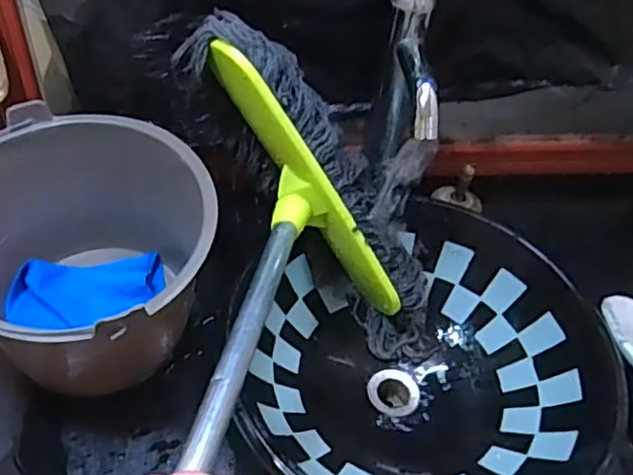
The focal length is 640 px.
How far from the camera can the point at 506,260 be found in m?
0.798

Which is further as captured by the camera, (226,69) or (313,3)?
(313,3)

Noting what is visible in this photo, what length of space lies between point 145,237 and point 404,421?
36.9cm

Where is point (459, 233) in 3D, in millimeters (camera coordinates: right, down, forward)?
(171, -5, 813)

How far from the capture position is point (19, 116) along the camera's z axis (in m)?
0.651

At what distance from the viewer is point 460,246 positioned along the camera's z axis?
0.815m

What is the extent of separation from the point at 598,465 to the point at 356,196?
13.36 inches

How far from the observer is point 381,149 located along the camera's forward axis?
790 millimetres

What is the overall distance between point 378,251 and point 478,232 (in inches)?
6.27

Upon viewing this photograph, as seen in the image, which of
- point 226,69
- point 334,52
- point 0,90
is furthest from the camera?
point 334,52

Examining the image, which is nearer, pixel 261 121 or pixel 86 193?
pixel 261 121

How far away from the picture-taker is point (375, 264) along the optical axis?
27.97 inches

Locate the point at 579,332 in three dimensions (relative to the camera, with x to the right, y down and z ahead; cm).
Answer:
(27.8, 10.2, 72.6)

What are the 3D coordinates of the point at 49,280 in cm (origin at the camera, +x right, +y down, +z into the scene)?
(-30.5, 4.9, 70.6)

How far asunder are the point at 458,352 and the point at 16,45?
623mm

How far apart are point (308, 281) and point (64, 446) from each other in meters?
0.334

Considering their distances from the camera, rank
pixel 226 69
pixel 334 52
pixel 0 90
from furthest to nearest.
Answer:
pixel 334 52, pixel 0 90, pixel 226 69

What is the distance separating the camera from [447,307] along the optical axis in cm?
81.9

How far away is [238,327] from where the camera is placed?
53.3 centimetres

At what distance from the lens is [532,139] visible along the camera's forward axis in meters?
0.899

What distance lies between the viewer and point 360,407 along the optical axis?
2.458ft

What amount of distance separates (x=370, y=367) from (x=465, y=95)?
35.2cm

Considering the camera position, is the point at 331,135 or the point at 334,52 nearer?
the point at 331,135
